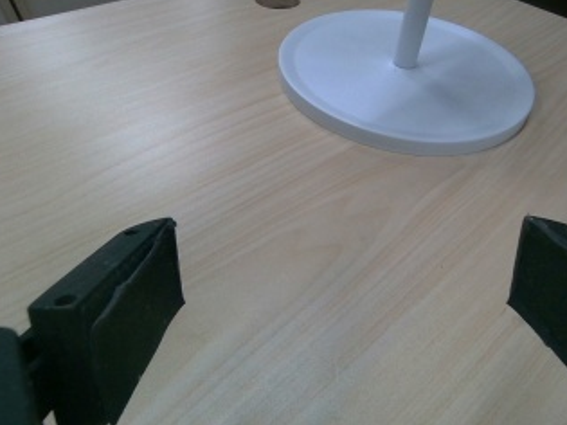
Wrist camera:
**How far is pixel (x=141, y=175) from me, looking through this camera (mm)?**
242 mm.

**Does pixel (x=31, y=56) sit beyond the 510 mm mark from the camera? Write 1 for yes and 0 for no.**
0

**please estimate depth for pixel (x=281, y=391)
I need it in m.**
0.161 m.

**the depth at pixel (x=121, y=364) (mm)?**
72 mm.

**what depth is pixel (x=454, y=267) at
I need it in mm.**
201 mm.

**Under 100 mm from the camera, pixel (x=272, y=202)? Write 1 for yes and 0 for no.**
0

